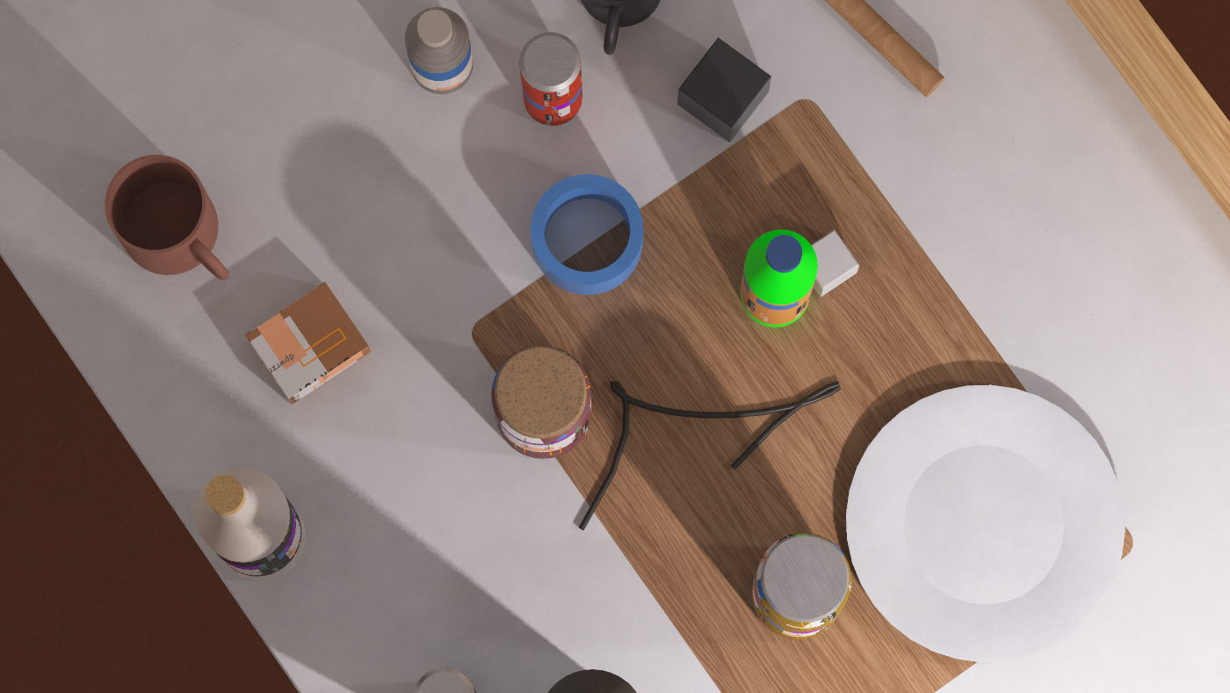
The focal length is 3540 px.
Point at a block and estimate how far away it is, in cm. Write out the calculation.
Location: (724, 90)
Edges: (700, 120), (746, 59)
Apparent size = sqrt((746 - 700)^2 + (120 - 59)^2) = 76 px
Physical size: about 6.8 cm
Depth = focal length * physical size / apparent size = 3540 * 6.8 / 76 = 316.7 cm
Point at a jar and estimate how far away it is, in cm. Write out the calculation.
Location: (542, 401)
Edges: (493, 406), (591, 397)
Apparent size = sqrt((591 - 493)^2 + (406 - 397)^2) = 98 px
Physical size: about 8.4 cm
Depth = focal length * physical size / apparent size = 3540 * 8.4 / 98 = 303.4 cm
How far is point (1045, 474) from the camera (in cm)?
310.8
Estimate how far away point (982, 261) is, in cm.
314.5
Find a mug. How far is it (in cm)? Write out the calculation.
Location: (163, 216)
Edges: (149, 155), (172, 275)
Apparent size = sqrt((172 - 149)^2 + (275 - 155)^2) = 122 px
Physical size: about 11.1 cm
Depth = focal length * physical size / apparent size = 3540 * 11.1 / 122 = 322.1 cm
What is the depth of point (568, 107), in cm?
311.5
